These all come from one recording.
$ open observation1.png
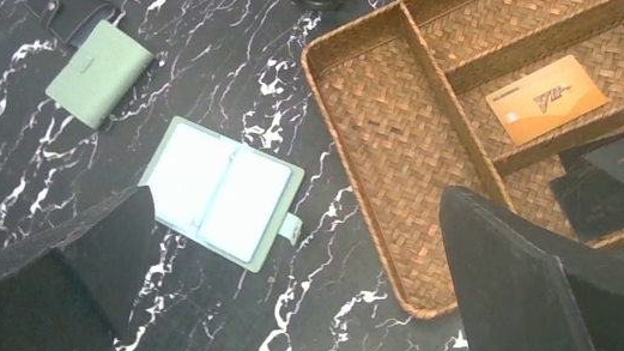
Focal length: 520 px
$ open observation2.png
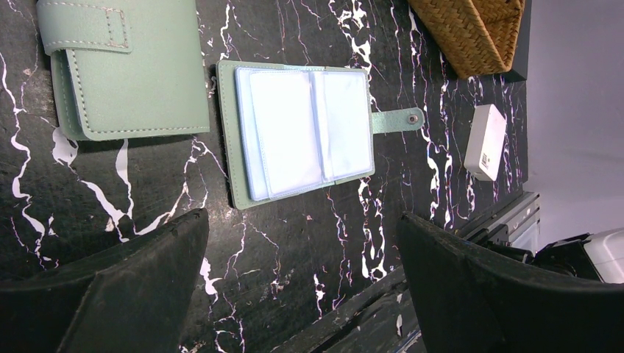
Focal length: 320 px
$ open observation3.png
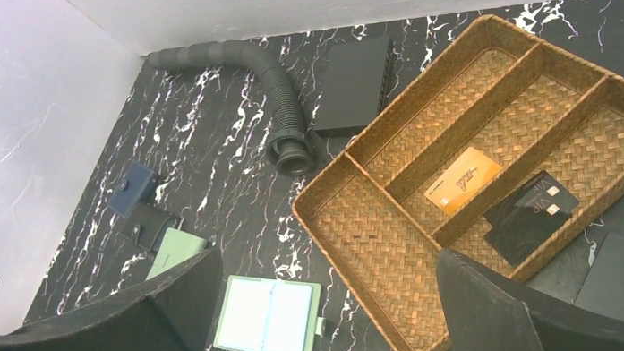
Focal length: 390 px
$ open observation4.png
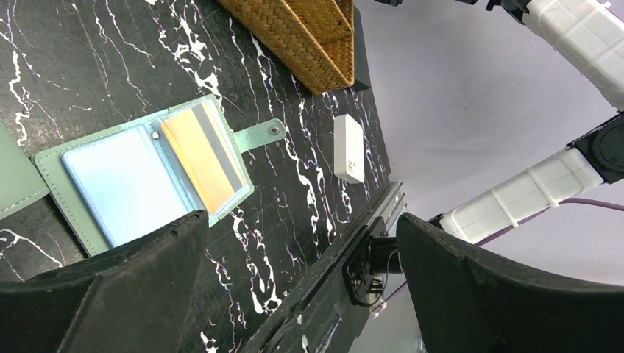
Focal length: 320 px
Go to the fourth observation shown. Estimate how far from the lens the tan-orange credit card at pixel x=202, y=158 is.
268 mm
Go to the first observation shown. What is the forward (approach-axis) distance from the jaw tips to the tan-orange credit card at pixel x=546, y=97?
229 mm
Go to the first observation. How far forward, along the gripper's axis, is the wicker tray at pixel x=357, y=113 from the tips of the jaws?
250 mm
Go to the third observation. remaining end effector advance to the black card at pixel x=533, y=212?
187 mm
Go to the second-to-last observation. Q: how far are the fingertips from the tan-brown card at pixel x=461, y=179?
372 mm
